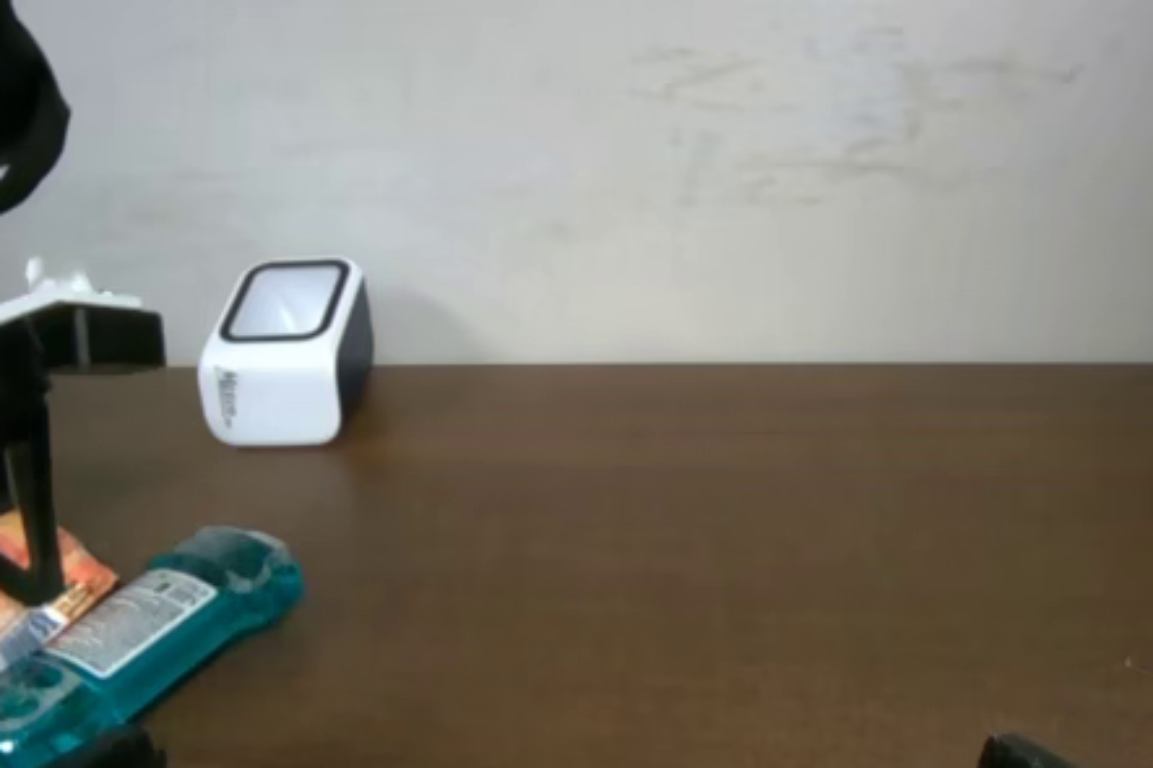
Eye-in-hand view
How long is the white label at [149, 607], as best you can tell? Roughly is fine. Looks like 2 inches.
